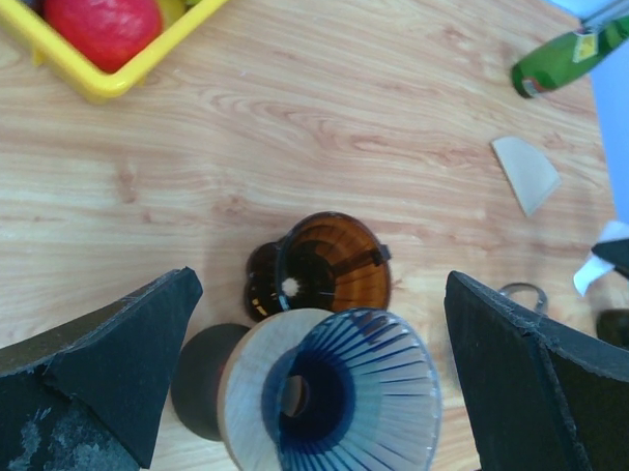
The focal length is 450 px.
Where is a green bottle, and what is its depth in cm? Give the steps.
Location: (566, 57)
Edges: (579, 30), (596, 64)
Apparent size = sqrt((596 - 579)^2 + (64 - 30)^2) = 38 px
Actual size ≈ 5.1 cm
Depth = focal length * actual size / apparent size = 450 * 5.1 / 38 = 60.4 cm
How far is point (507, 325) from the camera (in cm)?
10.0
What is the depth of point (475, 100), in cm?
62.1
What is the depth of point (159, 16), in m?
0.337
